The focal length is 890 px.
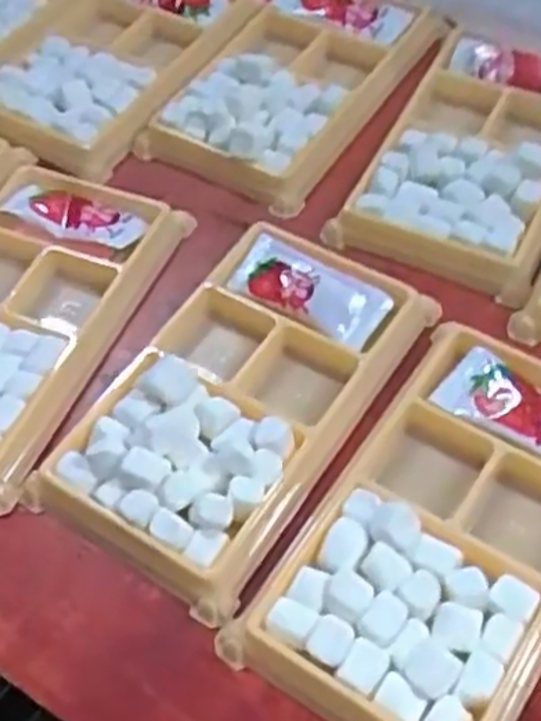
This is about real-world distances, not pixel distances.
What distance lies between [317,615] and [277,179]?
0.18m

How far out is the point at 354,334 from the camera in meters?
0.31

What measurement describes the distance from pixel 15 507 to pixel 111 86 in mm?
202

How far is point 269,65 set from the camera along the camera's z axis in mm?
389

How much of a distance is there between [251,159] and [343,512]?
0.16 metres

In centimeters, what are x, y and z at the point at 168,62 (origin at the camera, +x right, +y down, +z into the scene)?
(-4.7, -13.6, 41.0)

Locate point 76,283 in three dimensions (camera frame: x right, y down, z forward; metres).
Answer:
(-0.073, -0.029, 0.335)

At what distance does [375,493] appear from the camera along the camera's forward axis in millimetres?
268

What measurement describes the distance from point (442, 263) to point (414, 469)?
3.32 inches

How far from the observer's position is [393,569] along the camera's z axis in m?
0.25

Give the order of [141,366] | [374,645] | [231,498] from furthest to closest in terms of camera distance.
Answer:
[141,366] > [231,498] > [374,645]

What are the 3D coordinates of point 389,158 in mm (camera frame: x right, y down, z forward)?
(46, -79, 352)

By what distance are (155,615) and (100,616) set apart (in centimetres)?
1.7

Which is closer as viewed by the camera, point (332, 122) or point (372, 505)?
point (372, 505)

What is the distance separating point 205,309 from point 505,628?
15.0 centimetres

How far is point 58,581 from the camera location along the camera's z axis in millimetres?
266

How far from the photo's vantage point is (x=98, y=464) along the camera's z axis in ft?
0.90

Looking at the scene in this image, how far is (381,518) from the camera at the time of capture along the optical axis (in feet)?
0.86

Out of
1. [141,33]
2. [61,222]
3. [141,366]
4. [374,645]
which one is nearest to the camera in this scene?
[374,645]

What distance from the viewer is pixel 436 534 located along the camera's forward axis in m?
0.26

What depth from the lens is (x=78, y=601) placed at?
263mm

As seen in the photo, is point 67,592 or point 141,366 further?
point 141,366

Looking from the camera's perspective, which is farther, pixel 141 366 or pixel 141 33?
pixel 141 33
